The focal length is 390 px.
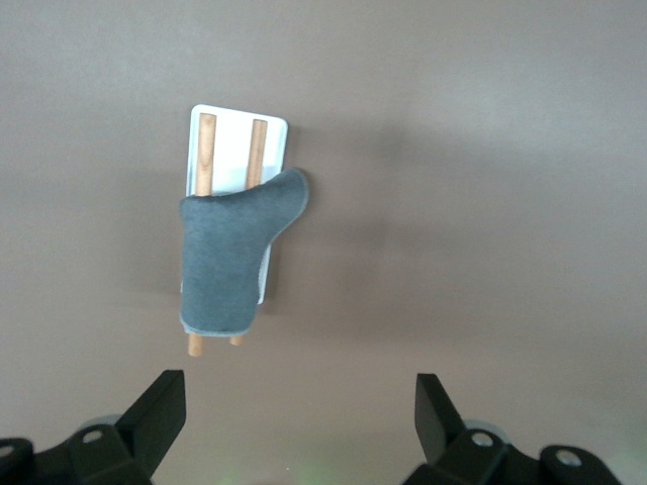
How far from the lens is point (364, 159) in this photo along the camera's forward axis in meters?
0.478

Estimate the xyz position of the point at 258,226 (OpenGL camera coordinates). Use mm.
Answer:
(-66, 19, -380)

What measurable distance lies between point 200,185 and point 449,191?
31.3 cm

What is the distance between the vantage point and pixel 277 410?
0.591m

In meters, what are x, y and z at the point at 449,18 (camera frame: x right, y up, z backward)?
(0.137, 0.255, -0.434)

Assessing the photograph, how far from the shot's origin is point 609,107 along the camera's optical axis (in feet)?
1.603

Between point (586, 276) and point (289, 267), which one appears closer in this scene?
point (289, 267)

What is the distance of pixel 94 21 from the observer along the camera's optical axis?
0.398 metres

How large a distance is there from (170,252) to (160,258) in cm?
1.5

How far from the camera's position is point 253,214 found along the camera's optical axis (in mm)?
368

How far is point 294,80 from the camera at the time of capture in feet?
1.438

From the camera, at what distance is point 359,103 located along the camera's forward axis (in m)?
0.455

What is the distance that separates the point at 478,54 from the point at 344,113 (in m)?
0.170

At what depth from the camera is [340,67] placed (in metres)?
0.439

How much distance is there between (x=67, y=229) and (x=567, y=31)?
0.635 meters

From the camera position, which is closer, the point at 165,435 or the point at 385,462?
the point at 165,435

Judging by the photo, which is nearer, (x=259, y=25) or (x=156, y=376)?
(x=259, y=25)

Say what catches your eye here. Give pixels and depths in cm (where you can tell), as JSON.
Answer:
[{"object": "rack", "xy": [273, 130]}, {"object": "dark grey towel", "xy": [227, 263], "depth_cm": 37.6}]
